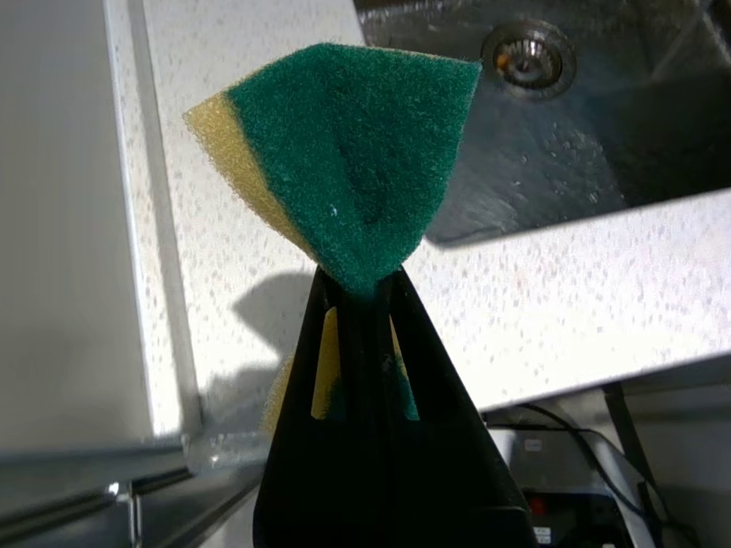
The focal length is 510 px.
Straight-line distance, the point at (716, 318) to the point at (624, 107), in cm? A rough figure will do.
42 cm
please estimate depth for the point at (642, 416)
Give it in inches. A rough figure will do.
41 in
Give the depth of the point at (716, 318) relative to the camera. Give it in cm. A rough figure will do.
34 cm
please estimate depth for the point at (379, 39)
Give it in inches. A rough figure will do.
27 in
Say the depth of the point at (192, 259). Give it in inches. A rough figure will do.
12 in
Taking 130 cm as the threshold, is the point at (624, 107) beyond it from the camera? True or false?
false
